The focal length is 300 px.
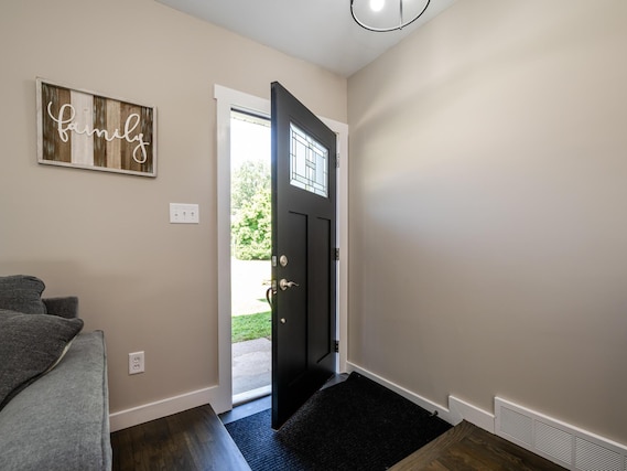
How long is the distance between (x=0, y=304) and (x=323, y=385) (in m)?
1.89

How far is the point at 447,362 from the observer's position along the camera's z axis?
5.93ft

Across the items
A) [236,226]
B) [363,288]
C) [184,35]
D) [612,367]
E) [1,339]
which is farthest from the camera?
[236,226]

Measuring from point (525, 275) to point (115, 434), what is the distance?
7.50 ft

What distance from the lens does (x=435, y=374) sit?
187 centimetres

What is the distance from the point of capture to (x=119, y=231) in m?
1.65

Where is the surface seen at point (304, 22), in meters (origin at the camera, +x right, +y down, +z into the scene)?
(-0.06, -1.33, 1.88)

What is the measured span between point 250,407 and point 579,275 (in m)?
1.95

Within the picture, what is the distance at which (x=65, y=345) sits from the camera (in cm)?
96

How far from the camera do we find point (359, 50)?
216cm

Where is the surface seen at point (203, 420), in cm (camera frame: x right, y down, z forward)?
(-63, 106, 172)

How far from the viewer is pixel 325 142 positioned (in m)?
2.29

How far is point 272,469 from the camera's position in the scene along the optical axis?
1426 mm

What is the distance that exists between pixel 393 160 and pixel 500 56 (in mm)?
796

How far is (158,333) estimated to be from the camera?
176 centimetres

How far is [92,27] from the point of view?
1.56m

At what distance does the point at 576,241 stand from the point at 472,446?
110cm

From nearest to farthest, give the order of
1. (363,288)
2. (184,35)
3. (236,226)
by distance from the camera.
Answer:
(184,35), (363,288), (236,226)

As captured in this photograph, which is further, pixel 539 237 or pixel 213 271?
pixel 213 271

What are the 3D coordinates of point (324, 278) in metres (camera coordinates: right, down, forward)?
(0.08, 0.32, 2.25)

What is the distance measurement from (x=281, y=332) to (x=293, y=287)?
10.7 inches

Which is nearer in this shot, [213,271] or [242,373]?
[213,271]
